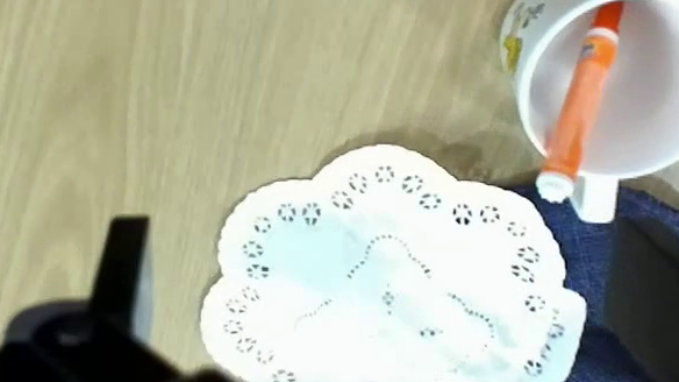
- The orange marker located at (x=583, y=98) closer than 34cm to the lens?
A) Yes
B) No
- B
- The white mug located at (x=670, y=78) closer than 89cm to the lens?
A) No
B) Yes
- B
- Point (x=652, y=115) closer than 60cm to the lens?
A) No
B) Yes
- B
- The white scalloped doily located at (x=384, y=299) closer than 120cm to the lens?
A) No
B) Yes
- B
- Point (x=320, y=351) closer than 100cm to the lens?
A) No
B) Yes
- B
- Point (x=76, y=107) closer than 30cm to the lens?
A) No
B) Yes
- A
